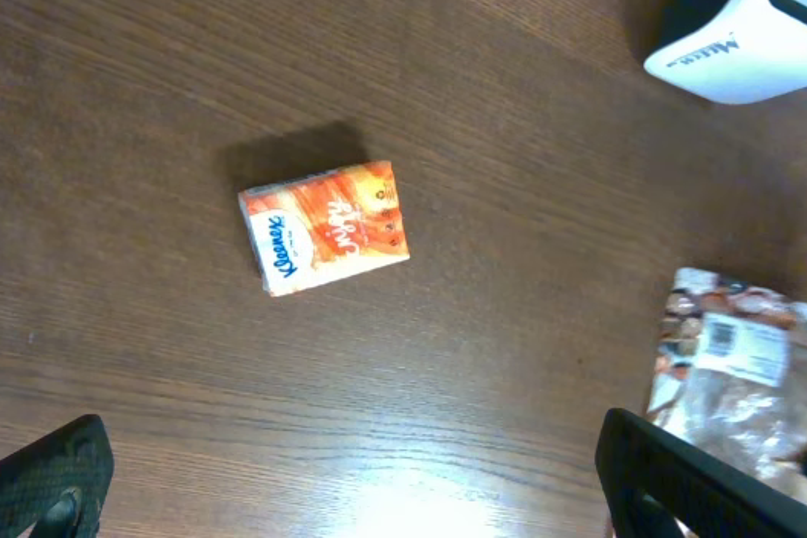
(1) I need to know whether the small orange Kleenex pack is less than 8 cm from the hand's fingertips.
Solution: No.
